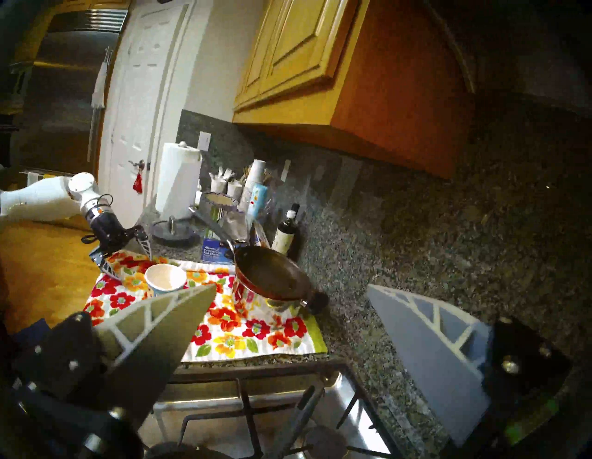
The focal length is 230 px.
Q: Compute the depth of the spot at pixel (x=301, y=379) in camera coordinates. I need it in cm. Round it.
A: roughly 42 centimetres
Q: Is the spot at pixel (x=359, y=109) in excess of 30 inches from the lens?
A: no
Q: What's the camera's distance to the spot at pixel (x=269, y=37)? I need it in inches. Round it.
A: roughly 25 inches
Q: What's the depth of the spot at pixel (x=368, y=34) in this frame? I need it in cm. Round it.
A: roughly 24 centimetres
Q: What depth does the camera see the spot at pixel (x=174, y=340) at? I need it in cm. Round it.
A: roughly 8 centimetres
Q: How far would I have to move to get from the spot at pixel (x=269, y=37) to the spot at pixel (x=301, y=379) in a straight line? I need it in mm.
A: roughly 943 millimetres
